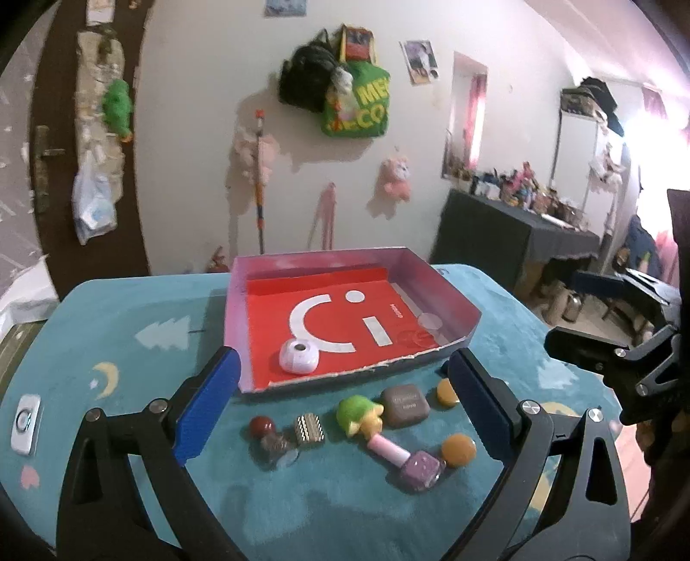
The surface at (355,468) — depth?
From the lens, the surface at (355,468) is about 20.1 centimeters away.
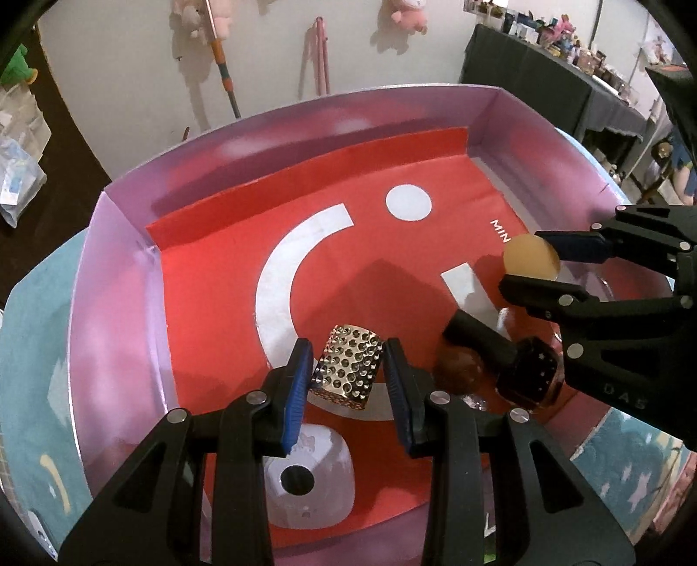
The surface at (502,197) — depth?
From the lens, the surface at (502,197) is about 17.8 centimeters away.
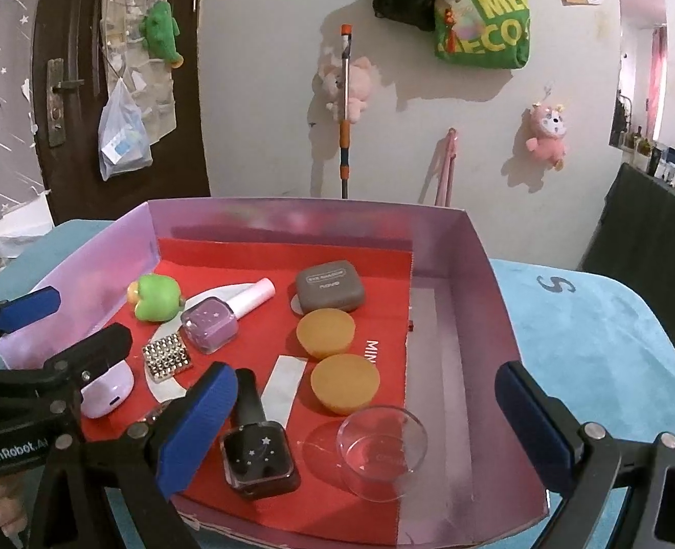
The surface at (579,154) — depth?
From the lens, the surface at (579,154) is about 89.8 centimeters away.
